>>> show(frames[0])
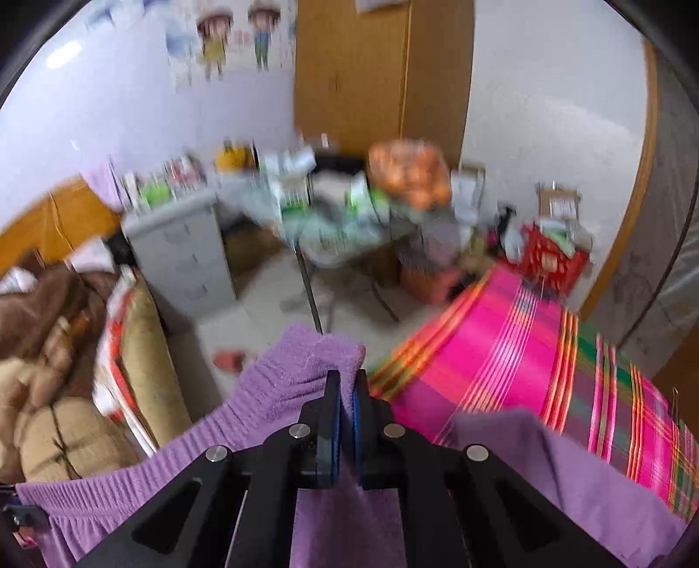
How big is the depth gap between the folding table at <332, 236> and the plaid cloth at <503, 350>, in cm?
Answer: 41.3 cm.
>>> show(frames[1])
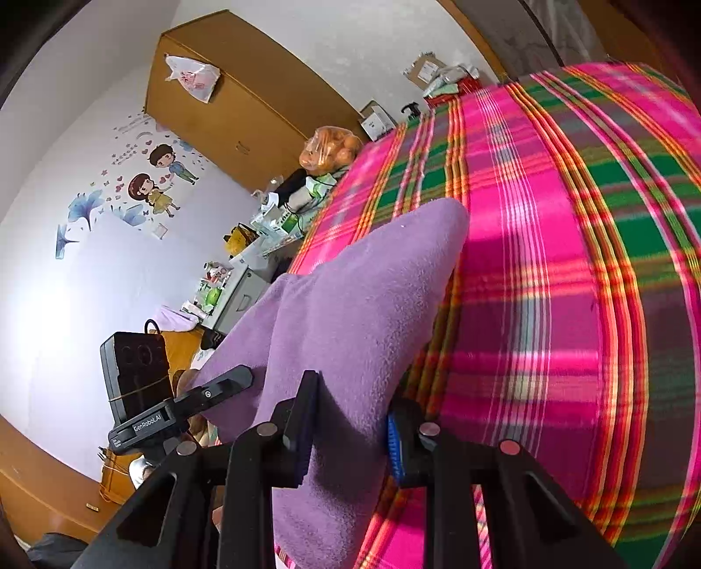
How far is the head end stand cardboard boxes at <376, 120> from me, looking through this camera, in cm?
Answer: 137.5 cm.
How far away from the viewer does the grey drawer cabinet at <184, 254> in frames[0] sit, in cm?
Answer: 94.2 cm.
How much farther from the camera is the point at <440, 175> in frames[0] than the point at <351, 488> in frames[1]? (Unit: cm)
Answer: 66.7 cm.
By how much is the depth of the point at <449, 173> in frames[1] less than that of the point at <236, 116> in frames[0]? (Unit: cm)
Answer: 83.0 cm.
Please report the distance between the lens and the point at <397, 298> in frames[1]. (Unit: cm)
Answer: 10.9 cm.
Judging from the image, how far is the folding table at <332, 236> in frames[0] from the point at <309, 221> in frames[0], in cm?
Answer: 10.4 cm.
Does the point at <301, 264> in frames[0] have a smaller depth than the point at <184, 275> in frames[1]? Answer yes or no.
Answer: Yes.
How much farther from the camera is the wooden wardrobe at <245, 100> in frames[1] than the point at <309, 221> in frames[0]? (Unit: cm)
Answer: 35.0 cm.
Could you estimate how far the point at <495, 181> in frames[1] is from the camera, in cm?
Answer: 21.4 cm.
